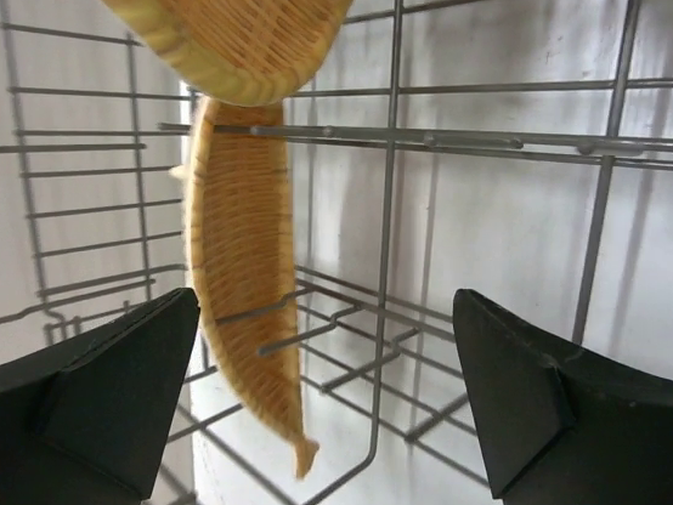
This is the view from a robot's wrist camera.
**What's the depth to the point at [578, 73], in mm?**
The camera is 210 millimeters from the point at [578, 73].

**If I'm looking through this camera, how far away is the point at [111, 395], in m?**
0.095 meters or so.

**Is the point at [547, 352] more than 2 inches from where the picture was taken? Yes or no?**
yes

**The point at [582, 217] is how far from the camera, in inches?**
Roughly 8.7 inches from the viewpoint.

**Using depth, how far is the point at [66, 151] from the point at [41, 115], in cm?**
It's about 2.9 centimeters.

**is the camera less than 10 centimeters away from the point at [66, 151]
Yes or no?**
no

